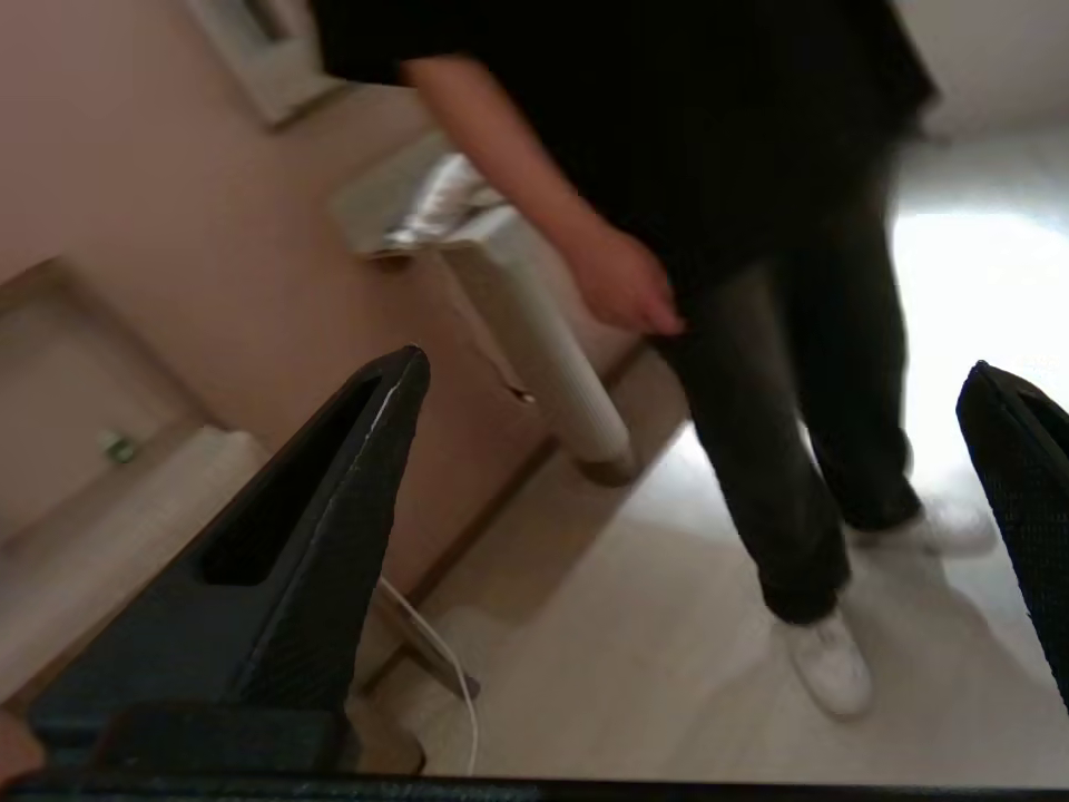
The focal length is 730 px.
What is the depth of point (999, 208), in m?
2.121
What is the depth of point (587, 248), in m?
0.753
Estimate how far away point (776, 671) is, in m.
1.272
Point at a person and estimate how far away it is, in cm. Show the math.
Location: (744, 224)
Edge pixels: (620, 329), (934, 86)
Size in pixels = √((934 − 620)² + (329 − 86)²) = 397 px
Real size ≈ 46.3 cm
Distance = focal length × real size ÷ size in pixels = 730 × 46.3 ÷ 397 = 85.1 cm
